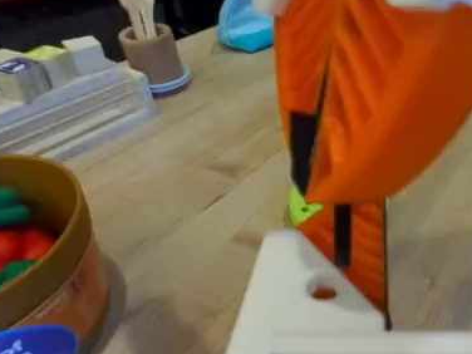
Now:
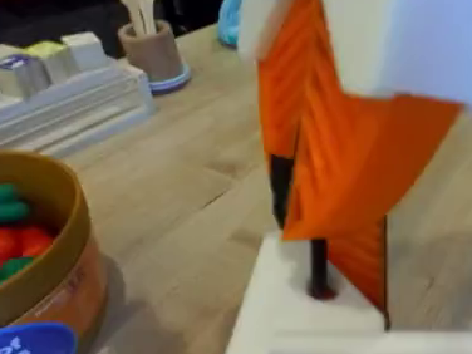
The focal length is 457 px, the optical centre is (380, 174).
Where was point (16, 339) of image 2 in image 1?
[18, 341]
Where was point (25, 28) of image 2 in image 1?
[26, 32]
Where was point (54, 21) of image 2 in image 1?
[54, 26]
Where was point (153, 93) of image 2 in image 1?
[154, 95]
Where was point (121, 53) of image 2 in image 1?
[121, 56]
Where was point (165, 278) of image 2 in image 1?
[166, 279]
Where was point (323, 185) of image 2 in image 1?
moved
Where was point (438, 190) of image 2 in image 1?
[439, 190]
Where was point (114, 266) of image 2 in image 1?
[116, 269]
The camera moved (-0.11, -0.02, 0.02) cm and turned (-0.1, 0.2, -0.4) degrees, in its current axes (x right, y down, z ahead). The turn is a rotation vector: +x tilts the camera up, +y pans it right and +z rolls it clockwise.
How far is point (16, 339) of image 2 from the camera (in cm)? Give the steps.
In image 1: (18, 341)
Lens distortion: small
Corrected for the turn = (18, 341) rotated by (0.1, -0.2, 0.4) degrees = (14, 338)
Disparity in x = 14 - 16 = -2 px, too small to triangulate
Depth by eye: about 23.4 cm
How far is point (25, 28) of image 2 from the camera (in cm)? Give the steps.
In image 1: (26, 32)
Lens distortion: small
Corrected for the turn = (26, 32) rotated by (0.1, -0.2, 0.4) degrees = (24, 28)
Disparity in x = 24 - 25 = -1 px, too small to triangulate
Depth by eye: about 257.4 cm
